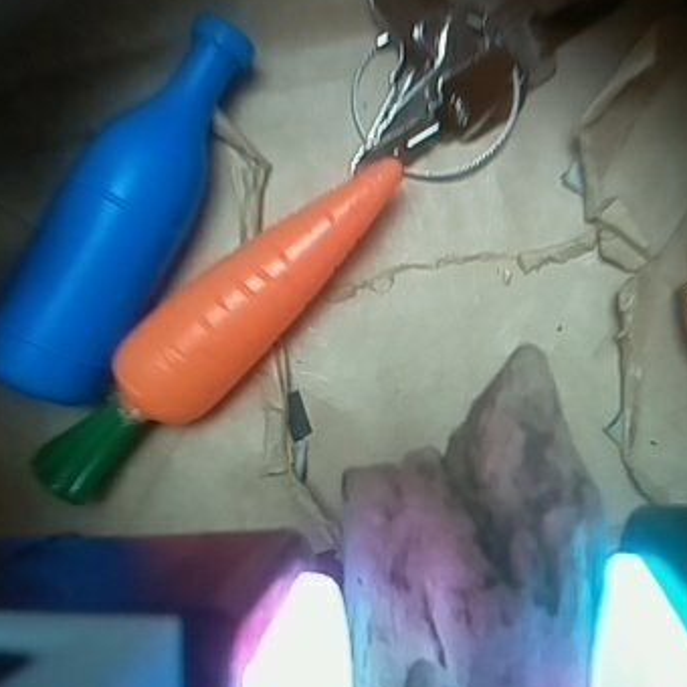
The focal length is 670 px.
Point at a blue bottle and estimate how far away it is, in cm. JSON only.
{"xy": [112, 235], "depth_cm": 16.7}
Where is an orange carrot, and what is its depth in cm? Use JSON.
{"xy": [219, 326], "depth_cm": 17.4}
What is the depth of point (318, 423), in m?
0.21
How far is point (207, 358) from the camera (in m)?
0.17
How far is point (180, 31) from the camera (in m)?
0.19
